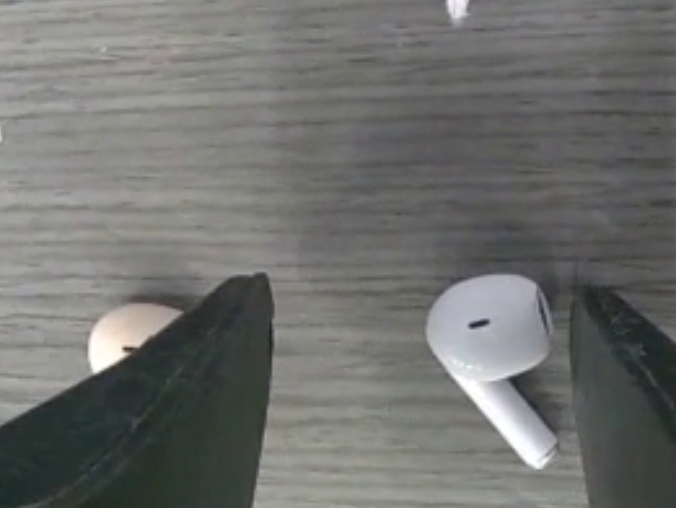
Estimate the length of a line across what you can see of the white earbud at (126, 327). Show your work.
True size ≈ 1.3 cm
Edge pixels: (89, 356), (158, 304)
Size in pixels = √((158 − 89)² + (356 − 304)²) = 86 px
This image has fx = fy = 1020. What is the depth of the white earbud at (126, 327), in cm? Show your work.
Distance = focal length × true size ÷ size in pixels = 1020 × 1.3 ÷ 86 = 15.4 cm
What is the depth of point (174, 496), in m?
0.098
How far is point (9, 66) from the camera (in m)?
0.162
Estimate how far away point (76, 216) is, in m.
0.166
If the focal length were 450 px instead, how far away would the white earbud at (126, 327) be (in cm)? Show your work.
Distance = focal length × true size ÷ size in pixels = 450 × 1.3 ÷ 86 = 6.8 cm
